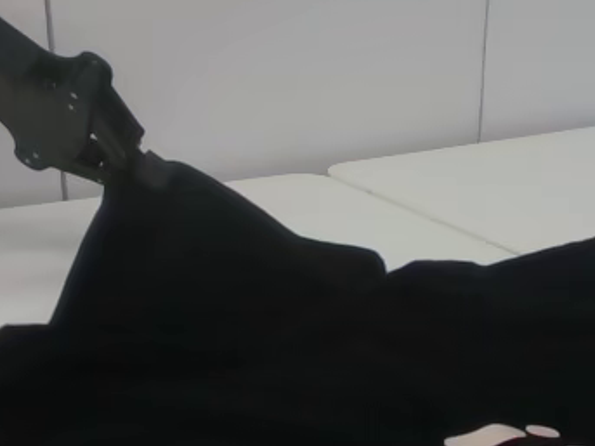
[request] What's the distance to point column 66, row 186 from the camera position?
[reply] 810 mm
[request] What's the distance to point column 564, row 240 from the camera position?
[reply] 690 mm
[request] What's the distance to point column 160, row 342 from the camera position?
[reply] 499 mm
[request] What's the distance to point column 241, row 393 from the camera position?
[reply] 455 mm
[request] What's the distance to point column 425, row 28 from the camera position?
[reply] 925 mm
[request] What's the distance to point column 184, row 367 from the camera position?
[reply] 478 mm
